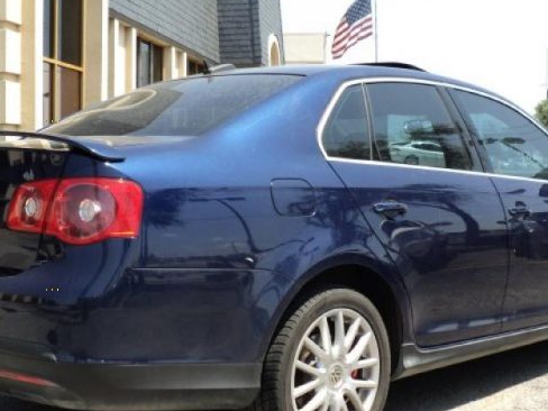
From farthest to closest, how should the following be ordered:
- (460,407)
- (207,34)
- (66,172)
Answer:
(207,34) → (460,407) → (66,172)

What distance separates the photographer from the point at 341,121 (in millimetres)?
3909

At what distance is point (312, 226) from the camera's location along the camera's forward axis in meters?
3.48

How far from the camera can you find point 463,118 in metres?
4.61

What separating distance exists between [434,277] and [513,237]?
74 cm

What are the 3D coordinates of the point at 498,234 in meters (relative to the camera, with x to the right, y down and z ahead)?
(1.14, 0.15, 4.41)

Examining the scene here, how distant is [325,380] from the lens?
3.56 meters

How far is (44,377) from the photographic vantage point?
300 cm

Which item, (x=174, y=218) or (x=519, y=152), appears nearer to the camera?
(x=174, y=218)

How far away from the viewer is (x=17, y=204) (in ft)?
10.5

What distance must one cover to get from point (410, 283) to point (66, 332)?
5.33 ft

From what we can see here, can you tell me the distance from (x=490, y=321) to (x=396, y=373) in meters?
0.74

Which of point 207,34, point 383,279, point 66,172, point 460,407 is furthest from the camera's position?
point 207,34

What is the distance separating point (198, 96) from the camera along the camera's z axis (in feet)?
13.2

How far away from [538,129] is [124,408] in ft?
10.7

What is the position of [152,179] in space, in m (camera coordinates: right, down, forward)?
(-0.44, -0.09, 3.12)

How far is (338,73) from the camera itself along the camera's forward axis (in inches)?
160

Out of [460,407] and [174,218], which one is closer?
[174,218]

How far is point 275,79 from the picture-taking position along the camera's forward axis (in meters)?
4.02

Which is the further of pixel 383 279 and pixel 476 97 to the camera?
pixel 476 97

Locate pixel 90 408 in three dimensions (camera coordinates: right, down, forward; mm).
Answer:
(-649, 716, 3039)

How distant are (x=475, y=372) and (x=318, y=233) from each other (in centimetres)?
229

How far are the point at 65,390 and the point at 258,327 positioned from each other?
75 centimetres
